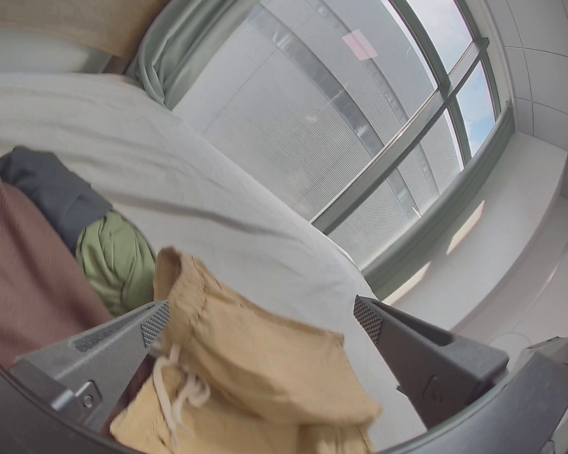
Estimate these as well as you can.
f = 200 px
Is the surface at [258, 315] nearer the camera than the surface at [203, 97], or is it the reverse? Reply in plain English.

Of the surface at [258, 315] and the surface at [203, 97], the shallower in depth is the surface at [258, 315].

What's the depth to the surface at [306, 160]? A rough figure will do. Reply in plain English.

From the lens, the surface at [306, 160] is about 1285mm away.

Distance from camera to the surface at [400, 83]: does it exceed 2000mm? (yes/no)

no

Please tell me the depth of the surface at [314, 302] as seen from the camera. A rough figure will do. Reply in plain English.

In camera coordinates, the surface at [314, 302] has a depth of 532mm.

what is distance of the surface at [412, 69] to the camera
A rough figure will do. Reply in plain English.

The distance between the camera and the surface at [412, 69] comes out to 1087mm.

